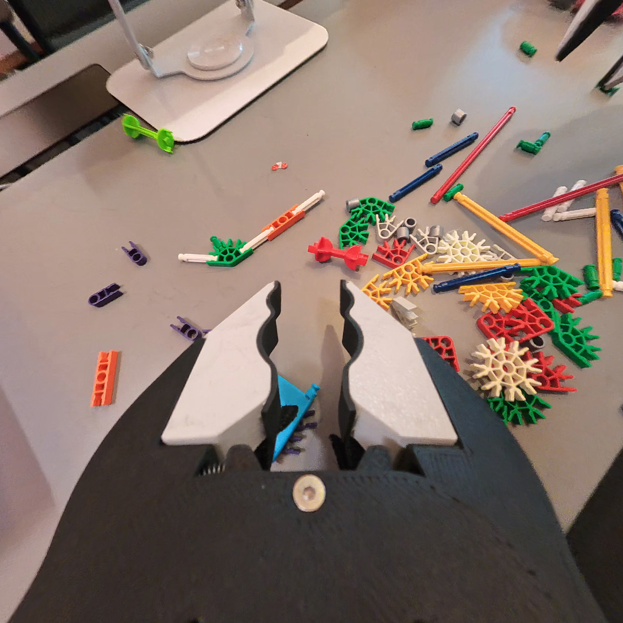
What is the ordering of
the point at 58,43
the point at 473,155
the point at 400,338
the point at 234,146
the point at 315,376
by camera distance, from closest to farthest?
the point at 400,338, the point at 315,376, the point at 473,155, the point at 234,146, the point at 58,43

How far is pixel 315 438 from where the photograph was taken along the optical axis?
0.539ft

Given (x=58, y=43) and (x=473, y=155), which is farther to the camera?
(x=58, y=43)

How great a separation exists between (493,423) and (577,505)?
14.8 cm

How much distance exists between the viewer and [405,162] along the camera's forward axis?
0.234 metres

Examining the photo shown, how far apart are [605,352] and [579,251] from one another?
0.075m

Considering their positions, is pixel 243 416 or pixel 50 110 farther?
pixel 50 110

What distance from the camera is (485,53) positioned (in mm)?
274

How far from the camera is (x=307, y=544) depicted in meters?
0.043

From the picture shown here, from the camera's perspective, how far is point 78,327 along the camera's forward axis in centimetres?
20.3

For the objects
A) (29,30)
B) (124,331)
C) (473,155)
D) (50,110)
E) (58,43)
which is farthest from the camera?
(58,43)

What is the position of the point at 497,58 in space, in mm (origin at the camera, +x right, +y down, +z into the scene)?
(192, -260, 270)

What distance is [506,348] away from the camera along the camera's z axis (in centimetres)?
16.9

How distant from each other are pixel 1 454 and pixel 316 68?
0.435 metres

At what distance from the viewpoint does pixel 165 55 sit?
0.307 m

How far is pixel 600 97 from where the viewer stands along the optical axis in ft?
0.793

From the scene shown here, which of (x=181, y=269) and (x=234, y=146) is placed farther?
(x=234, y=146)

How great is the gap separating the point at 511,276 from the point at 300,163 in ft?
0.648

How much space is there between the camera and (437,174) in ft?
0.743

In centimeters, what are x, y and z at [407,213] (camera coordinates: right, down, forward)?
(7.9, -8.1, 21.6)

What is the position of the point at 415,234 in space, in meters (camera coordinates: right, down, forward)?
(0.083, -0.061, 0.208)

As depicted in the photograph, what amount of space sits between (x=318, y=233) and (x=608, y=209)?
0.212m

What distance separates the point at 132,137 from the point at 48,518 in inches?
12.76
